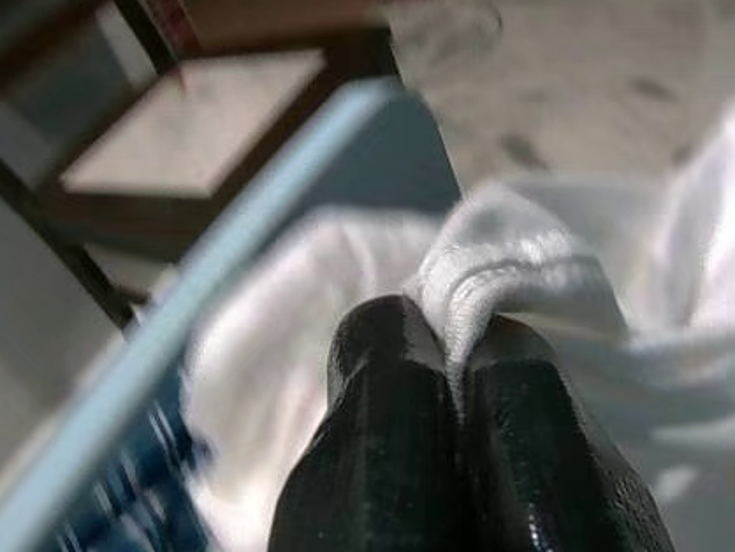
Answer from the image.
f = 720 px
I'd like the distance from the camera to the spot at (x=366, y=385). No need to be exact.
Maybe 68mm.

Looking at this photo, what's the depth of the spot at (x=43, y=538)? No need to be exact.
Maybe 234mm.

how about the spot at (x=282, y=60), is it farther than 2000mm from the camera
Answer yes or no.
No.

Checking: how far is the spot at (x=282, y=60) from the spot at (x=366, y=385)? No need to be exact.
I'd say 884mm.

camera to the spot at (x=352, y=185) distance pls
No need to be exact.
About 349mm.

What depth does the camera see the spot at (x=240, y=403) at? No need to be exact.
It's 202mm away.

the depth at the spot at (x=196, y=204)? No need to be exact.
Maybe 741mm.

